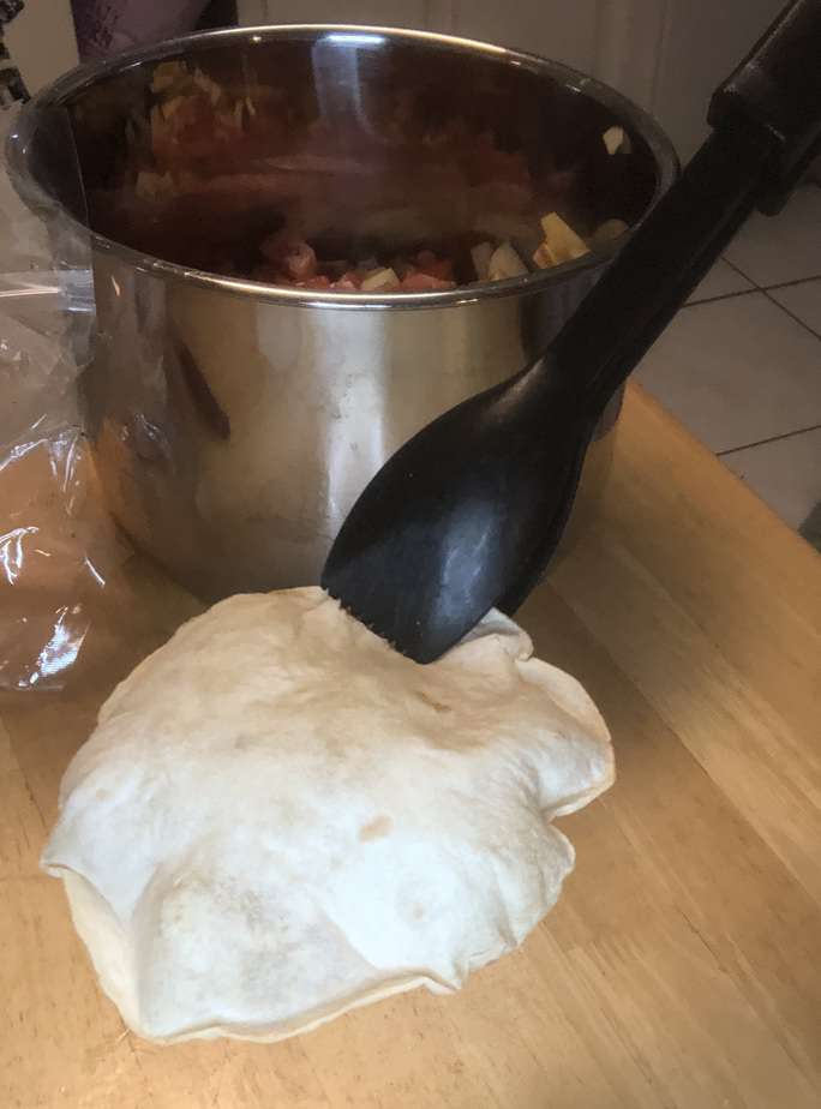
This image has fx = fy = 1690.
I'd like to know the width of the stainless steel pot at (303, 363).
About 235 mm.

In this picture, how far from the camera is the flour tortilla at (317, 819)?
The depth is 495 mm.

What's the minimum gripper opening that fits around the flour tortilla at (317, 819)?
167 mm or so.

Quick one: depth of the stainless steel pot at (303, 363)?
Approximately 556 mm.

